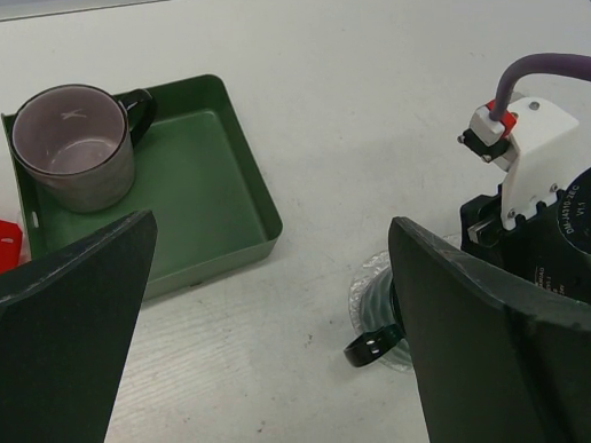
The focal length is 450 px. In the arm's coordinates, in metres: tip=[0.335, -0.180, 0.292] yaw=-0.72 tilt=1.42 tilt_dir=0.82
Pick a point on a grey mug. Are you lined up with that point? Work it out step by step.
Grey mug: at (75, 140)
Where the gripper would land, going straight down: (223, 353)
Offset right in the image ≈ -0.155 m
Offset up in the image ≈ 0.177 m
Image right, in the arm's axes = (cos(yaw), sin(yaw)) = (cos(-0.72), sin(-0.72)) = (0.752, -0.659)
Image up, in the arm's axes = (-sin(yaw), cos(yaw)) = (0.659, 0.752)
Move = offset right · image right + offset up · image up = -0.155 · (0.752, -0.659) + 0.177 · (0.659, 0.752) = (0.000, 0.235) m
Goal = tip + move = (0.335, -0.180) + (0.000, 0.235) = (0.335, 0.055) m
Length of the move = √(0.000² + 0.235²) = 0.235 m
Lined up (within 0.02 m)? 0.235 ≥ 0.02, so no
